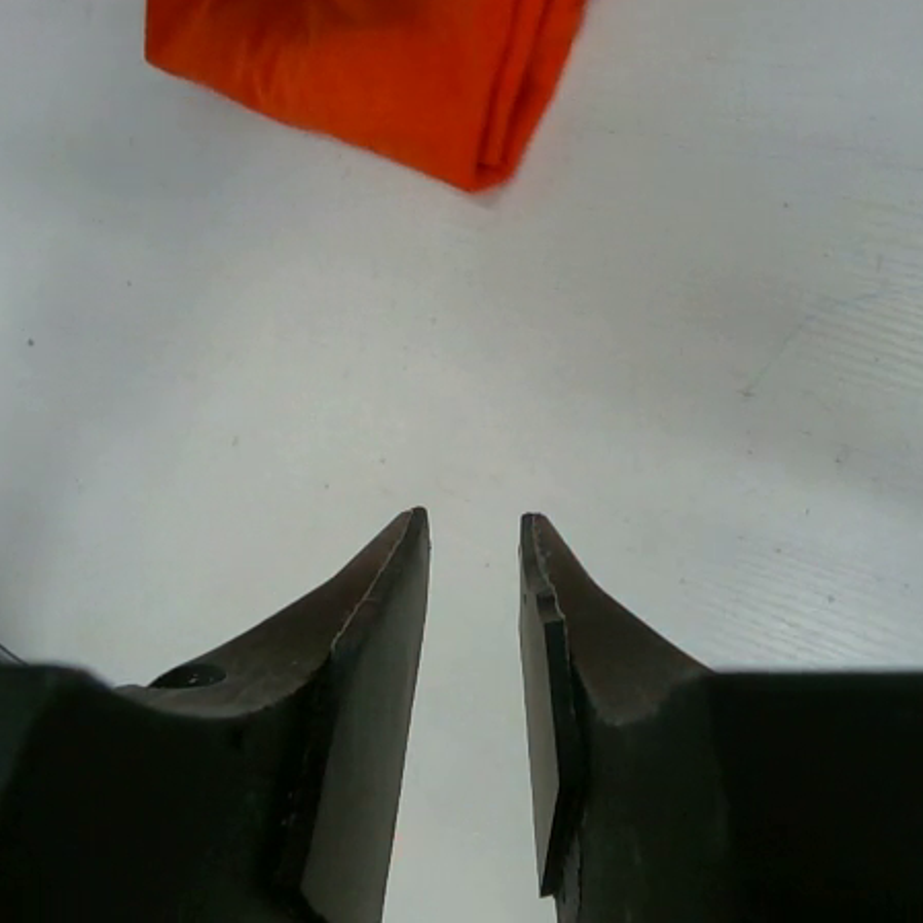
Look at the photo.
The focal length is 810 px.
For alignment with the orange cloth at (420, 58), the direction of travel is left.
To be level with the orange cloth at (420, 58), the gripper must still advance 252 millimeters.
